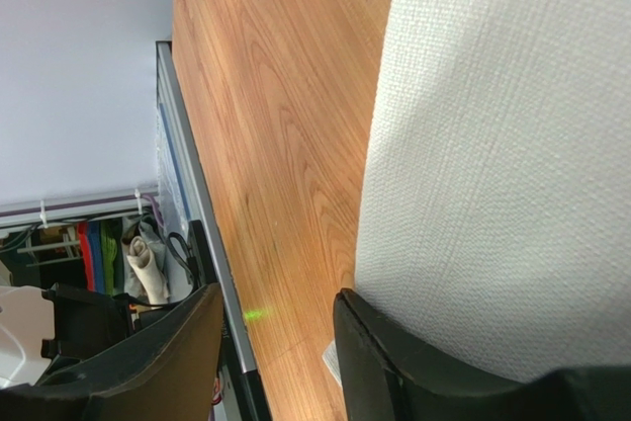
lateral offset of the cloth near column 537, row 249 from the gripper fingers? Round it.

5cm to the right or so.

